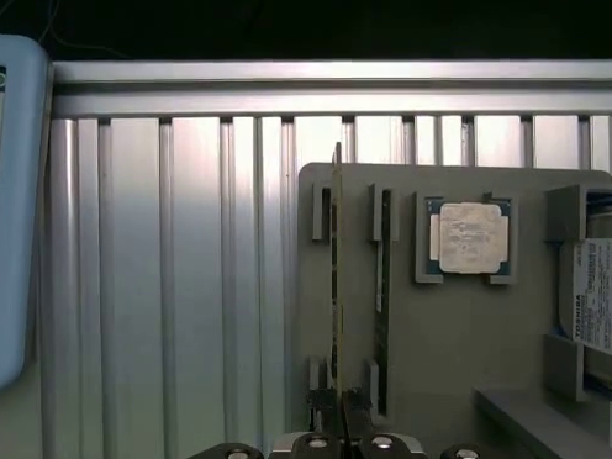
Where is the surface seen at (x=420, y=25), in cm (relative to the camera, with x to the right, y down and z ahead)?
(27.0, -48.3, 115.4)

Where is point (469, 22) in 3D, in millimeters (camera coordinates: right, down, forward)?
(390, -493, 1160)

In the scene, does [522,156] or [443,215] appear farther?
[522,156]

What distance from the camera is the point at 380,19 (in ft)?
3.77

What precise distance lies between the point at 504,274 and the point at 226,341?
18.1cm

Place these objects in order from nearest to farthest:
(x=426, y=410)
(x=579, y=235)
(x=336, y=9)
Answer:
(x=579, y=235), (x=426, y=410), (x=336, y=9)

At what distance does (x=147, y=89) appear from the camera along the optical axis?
320mm

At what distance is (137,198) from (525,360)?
27.3cm

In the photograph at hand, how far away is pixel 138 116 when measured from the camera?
0.32 m

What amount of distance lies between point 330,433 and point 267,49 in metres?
1.13

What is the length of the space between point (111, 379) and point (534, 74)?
34.4 cm

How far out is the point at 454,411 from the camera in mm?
307

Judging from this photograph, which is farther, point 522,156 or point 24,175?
point 522,156

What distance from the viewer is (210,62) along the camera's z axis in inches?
12.64

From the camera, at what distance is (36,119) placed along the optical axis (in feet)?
0.95

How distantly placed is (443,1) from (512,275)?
3.444ft

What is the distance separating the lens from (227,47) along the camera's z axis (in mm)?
1143

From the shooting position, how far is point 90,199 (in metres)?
0.32

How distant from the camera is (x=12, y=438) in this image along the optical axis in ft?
1.02

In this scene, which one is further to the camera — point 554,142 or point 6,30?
point 6,30

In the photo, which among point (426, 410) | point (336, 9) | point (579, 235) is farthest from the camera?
point (336, 9)

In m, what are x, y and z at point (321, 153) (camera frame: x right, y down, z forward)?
(0.010, -0.050, 0.320)

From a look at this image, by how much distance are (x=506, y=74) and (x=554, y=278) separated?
0.454ft
